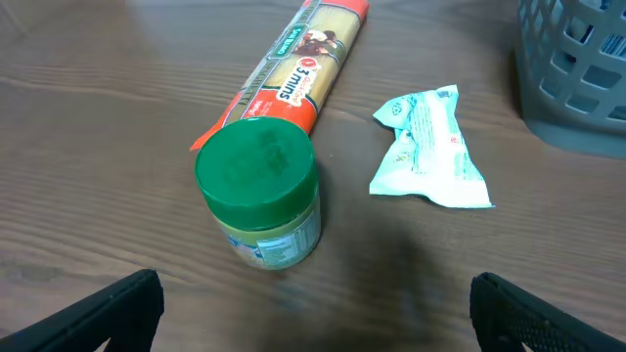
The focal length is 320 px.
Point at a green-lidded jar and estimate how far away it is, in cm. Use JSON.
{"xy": [255, 161], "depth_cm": 17.1}
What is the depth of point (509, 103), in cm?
31.3
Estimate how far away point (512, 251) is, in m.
0.217
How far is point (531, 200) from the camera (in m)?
0.241
